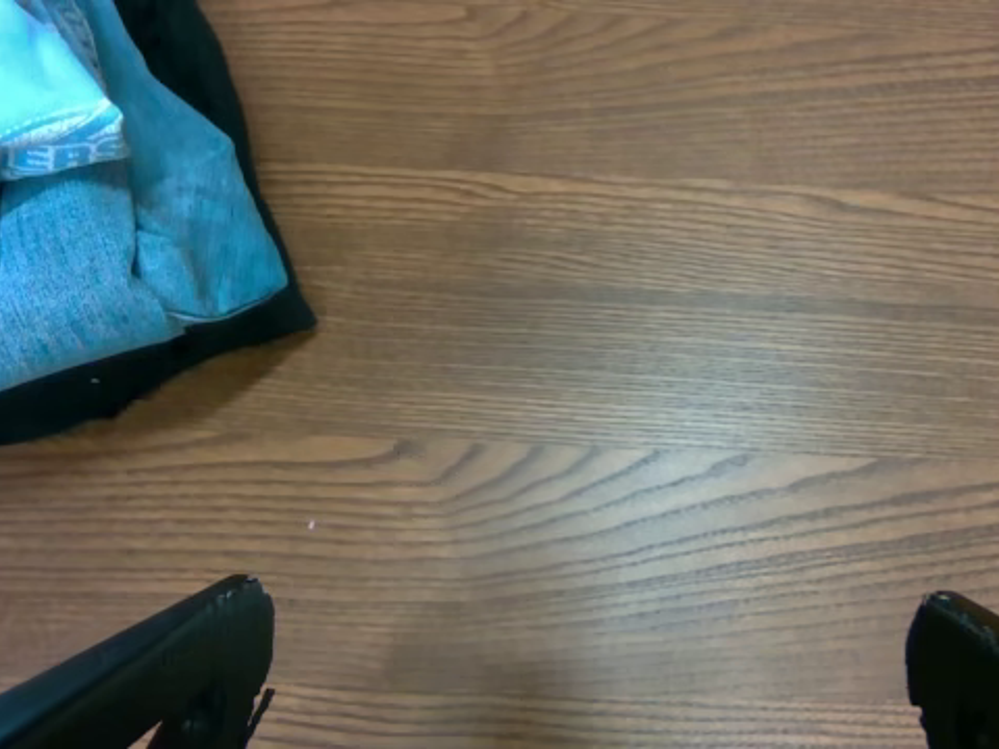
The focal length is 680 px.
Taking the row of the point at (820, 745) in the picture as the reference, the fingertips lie above it.
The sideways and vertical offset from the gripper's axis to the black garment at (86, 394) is 25.3 cm to the left and 8.3 cm down.
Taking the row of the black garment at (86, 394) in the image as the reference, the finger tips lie below it.
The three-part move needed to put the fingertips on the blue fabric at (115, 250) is 17.5 cm to the left, 0.6 cm up and 16.9 cm forward.
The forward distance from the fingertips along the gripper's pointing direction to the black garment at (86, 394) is 22.4 cm.
